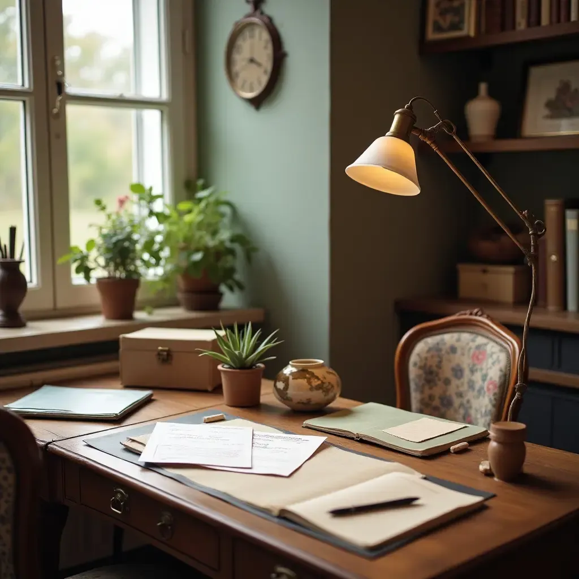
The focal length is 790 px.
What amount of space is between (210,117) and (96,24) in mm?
553

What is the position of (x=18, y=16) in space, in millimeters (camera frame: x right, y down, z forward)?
(-935, -943, 2740)

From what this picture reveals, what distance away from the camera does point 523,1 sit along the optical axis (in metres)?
2.76

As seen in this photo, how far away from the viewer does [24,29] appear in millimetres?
2744

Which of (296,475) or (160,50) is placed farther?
(160,50)

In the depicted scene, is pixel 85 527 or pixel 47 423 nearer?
pixel 47 423

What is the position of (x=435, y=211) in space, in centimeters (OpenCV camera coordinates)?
(58, -31, 314)

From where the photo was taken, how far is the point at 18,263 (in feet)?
8.38

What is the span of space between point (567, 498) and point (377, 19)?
1.93m

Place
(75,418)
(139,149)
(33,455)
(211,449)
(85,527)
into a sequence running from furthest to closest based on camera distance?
(139,149) → (85,527) → (75,418) → (211,449) → (33,455)

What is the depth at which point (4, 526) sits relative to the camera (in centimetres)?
144

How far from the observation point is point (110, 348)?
280 centimetres

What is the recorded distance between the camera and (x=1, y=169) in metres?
2.76

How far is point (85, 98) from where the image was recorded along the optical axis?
9.54 ft

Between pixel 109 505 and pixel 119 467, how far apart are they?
0.11 metres

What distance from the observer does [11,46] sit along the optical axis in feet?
8.99

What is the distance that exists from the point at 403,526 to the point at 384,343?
5.57 feet

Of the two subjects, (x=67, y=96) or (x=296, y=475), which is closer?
(x=296, y=475)

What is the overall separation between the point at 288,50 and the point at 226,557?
1.95m

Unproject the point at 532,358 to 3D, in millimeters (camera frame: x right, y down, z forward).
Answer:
(821, 232, 2680)

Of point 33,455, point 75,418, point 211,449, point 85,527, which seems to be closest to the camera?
point 33,455

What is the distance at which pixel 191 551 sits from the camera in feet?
4.93

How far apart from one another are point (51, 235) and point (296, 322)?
0.94m
